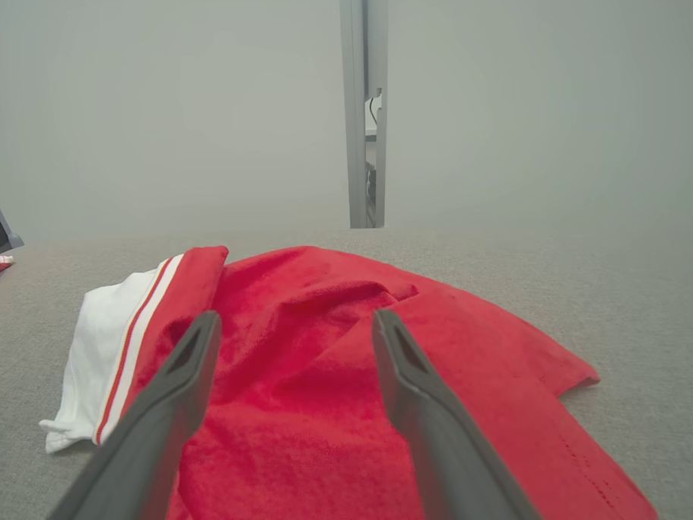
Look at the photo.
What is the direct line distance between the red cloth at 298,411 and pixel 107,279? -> 29.6cm
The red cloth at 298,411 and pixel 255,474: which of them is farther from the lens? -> the red cloth at 298,411
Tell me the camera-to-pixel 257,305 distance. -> 29.0cm
